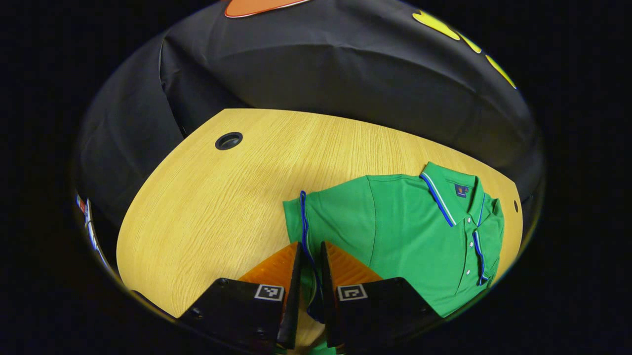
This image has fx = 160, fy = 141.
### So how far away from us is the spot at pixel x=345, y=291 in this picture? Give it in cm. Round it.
It's about 6cm away.

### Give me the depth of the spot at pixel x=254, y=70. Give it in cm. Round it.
Close to 24cm.

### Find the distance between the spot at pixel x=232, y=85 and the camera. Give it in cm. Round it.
27cm or so.

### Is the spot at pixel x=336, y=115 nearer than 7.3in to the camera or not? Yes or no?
no

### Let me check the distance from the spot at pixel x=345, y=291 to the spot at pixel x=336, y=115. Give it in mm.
Somewhere around 336mm.

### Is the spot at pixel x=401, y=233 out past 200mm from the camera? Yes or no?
no

